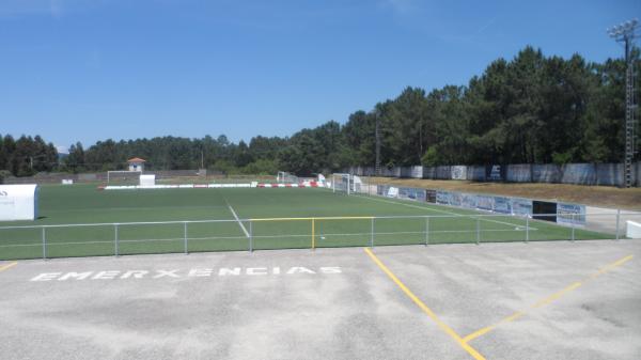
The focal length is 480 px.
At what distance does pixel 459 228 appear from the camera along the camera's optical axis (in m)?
26.3

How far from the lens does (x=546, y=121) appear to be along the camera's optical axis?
62.8 metres

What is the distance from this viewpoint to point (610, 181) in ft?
159

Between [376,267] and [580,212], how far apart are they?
50.0 feet

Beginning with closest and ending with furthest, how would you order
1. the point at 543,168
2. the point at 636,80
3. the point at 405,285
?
1. the point at 405,285
2. the point at 636,80
3. the point at 543,168

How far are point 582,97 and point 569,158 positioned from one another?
315 inches

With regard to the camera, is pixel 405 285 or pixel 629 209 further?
pixel 629 209

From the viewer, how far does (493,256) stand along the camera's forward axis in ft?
54.3

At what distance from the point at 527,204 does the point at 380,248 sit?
15.6 meters

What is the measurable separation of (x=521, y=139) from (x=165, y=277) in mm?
64254

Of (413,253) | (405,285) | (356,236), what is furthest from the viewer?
(356,236)

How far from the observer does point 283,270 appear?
1446 cm

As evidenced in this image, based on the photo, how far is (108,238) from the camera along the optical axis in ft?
74.3

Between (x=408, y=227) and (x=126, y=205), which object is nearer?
(x=408, y=227)

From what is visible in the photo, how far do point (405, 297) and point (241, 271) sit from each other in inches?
203

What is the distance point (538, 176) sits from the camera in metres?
61.2

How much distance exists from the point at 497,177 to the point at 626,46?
96.3 ft

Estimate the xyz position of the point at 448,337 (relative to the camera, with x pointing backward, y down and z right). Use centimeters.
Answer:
(-883, 286, 233)

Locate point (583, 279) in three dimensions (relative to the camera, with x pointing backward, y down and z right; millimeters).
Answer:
(-13367, 2740, 7264)

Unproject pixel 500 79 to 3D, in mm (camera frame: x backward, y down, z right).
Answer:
(-65938, -13663, 24492)

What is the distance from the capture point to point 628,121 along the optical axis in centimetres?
4203

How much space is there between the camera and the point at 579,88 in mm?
60562

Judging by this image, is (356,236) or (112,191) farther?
(112,191)
